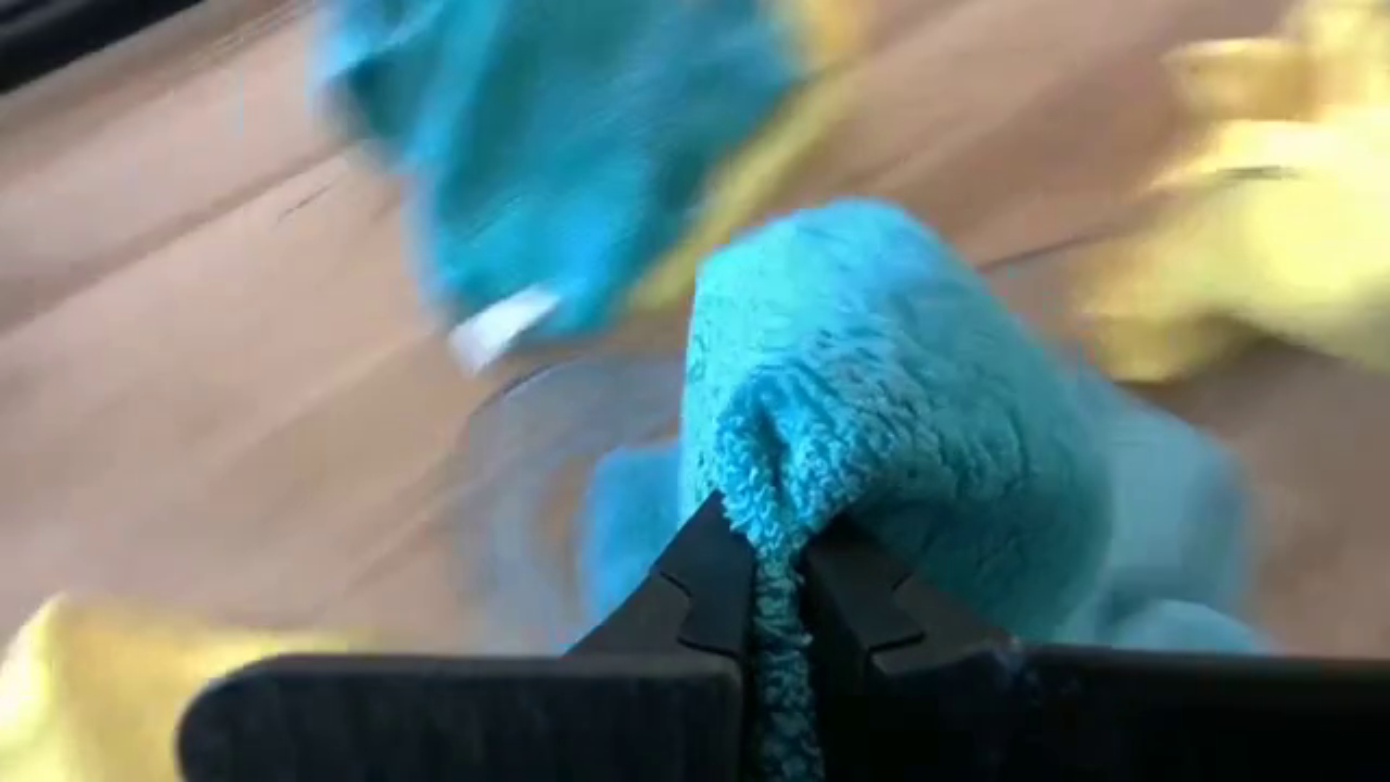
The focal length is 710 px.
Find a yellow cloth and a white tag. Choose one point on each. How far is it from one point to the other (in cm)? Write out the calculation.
Yellow cloth: pixel (1256, 257), depth ≈ 26.5 cm
White tag: pixel (485, 335), depth ≈ 26.0 cm
Offset across the image ≈ 29.3 cm
Depth offset = 26.5 - 26.0 = 0.5 cm
Straight-line distance = √(offset across the image² + depth offset²) = √(29.3² + 0.5²) = 29.3 cm
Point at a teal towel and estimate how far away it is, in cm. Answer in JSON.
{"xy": [557, 111], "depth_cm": 25.7}
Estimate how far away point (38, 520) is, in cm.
24.8
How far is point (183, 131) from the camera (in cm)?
28.5
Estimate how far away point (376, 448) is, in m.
0.263
